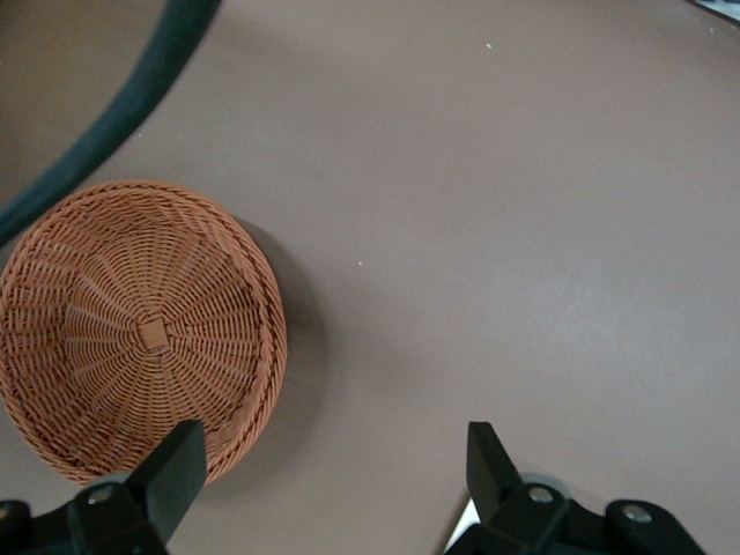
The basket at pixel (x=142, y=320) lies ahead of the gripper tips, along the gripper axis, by 28.0 cm.
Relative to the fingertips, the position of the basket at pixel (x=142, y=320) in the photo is higher.
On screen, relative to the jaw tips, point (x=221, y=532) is lower.
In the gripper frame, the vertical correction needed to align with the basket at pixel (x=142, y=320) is 3.1 cm down.
